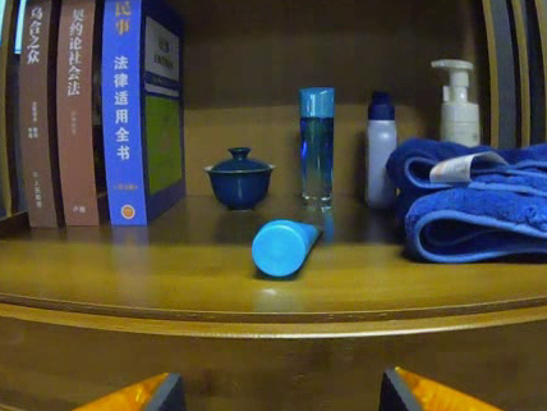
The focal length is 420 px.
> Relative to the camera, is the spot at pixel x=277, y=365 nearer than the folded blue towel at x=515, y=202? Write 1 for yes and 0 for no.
1
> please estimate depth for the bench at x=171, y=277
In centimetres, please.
25.1cm
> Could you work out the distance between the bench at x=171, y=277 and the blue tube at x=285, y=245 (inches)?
3.0in
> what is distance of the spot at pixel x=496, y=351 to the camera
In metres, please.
0.180m
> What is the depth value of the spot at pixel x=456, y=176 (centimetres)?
26.5cm
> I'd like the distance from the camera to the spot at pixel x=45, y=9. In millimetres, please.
341mm
